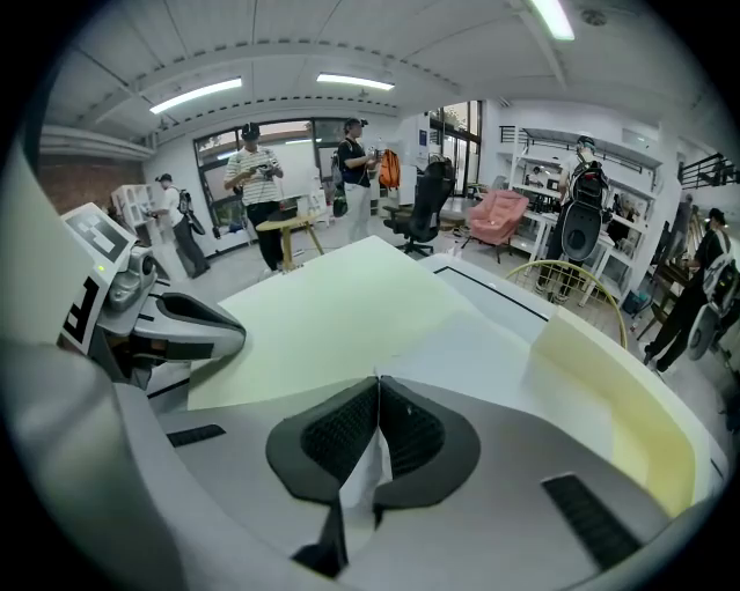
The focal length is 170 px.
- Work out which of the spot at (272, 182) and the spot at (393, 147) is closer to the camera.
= spot at (272, 182)
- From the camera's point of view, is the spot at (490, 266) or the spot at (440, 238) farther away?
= spot at (440, 238)
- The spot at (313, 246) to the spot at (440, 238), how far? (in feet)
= 6.8
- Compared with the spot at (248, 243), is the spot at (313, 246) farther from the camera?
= no
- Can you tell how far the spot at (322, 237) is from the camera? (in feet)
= 10.1
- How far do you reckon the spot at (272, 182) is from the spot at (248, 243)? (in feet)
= 8.2
